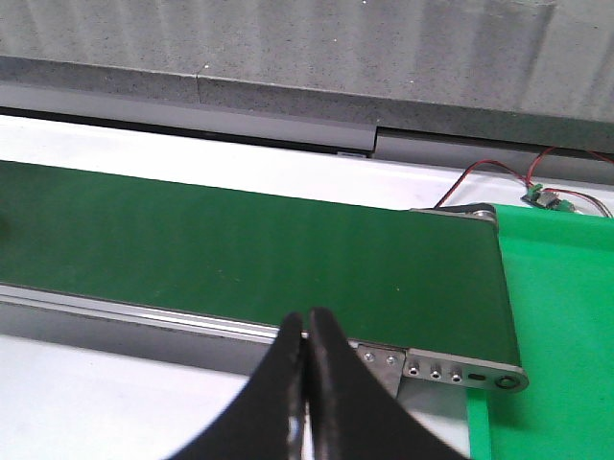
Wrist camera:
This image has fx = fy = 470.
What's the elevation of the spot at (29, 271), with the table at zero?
Measured up from the table, the spot at (29, 271) is at 7.1 centimeters.

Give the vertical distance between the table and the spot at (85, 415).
Measured up from the table, the spot at (85, 415) is at 0.0 centimeters.

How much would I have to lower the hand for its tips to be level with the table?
The tool tip's height over the table is 24.9 centimeters.

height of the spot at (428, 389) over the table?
Relative to the table, the height of the spot at (428, 389) is 0.0 centimeters.

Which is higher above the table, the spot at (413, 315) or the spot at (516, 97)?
Of the spot at (413, 315) and the spot at (516, 97), the spot at (516, 97) is higher.

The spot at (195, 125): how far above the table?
The spot at (195, 125) is 1.9 centimeters above the table.

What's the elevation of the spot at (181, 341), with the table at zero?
Relative to the table, the height of the spot at (181, 341) is 3.5 centimeters.

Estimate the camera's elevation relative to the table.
The lens's height over the table is 35.1 centimeters.

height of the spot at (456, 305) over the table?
The spot at (456, 305) is 6.7 centimeters above the table.

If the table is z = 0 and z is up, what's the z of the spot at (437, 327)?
Relative to the table, the height of the spot at (437, 327) is 6.8 centimeters.

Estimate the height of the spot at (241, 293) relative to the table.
Relative to the table, the height of the spot at (241, 293) is 6.8 centimeters.

